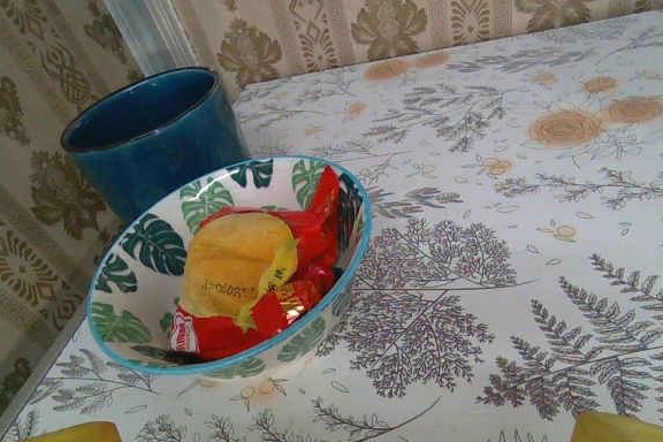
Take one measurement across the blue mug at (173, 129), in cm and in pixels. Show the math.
Actual size ≈ 8.2 cm
Edge pixels: (86, 176), (227, 100)
Size in the image = √((227 - 86)² + (176 - 100)²) = 160 px
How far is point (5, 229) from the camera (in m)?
0.30
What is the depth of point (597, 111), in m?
0.28
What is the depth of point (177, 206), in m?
0.23
